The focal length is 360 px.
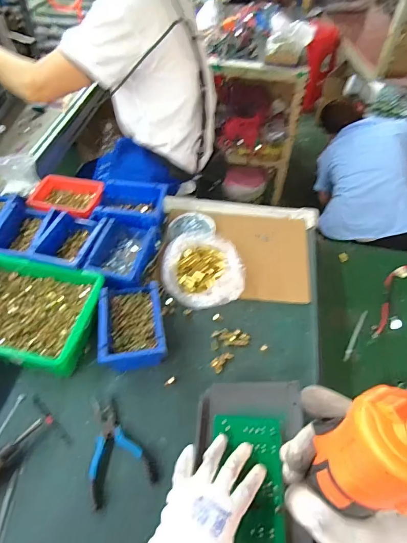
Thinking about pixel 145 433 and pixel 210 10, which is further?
pixel 210 10

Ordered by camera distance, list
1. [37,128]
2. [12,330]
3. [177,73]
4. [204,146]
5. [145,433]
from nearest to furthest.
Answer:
[145,433]
[12,330]
[177,73]
[204,146]
[37,128]

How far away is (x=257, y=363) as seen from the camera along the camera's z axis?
2.031 ft

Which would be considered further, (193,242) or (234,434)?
(193,242)

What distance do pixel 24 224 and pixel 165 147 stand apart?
15.54 inches

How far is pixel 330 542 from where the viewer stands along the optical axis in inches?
8.42

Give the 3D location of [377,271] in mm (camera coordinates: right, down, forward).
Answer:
(413, 1, 846)

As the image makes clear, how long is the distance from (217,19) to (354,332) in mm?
1503

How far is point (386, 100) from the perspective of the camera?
1.823 m

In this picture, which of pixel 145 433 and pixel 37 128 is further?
pixel 37 128

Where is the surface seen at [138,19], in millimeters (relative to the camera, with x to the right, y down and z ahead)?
(-130, -507, 716)

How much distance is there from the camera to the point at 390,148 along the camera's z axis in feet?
4.698

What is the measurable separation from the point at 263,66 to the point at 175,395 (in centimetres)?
138.5

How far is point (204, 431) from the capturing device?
1.639 ft

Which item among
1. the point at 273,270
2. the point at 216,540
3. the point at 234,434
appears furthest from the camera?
the point at 273,270

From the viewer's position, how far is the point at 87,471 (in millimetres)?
512

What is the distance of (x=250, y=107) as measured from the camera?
1.787m

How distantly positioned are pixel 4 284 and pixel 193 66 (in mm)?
655

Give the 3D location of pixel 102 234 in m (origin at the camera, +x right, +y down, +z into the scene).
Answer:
(-0.202, -0.074, 0.714)

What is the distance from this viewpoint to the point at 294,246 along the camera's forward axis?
77.5cm

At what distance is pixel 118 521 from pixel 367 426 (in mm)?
453

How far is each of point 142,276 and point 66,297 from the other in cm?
15.3

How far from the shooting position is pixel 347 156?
1534 millimetres
